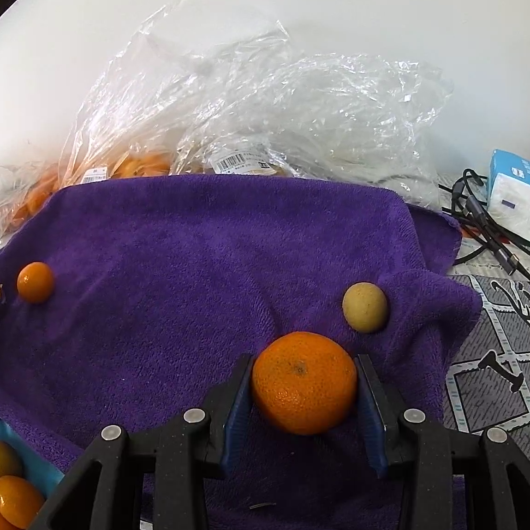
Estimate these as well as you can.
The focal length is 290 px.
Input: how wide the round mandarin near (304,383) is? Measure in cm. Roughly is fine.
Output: 4 cm
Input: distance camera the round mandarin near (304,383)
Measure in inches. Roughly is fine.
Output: 4 in
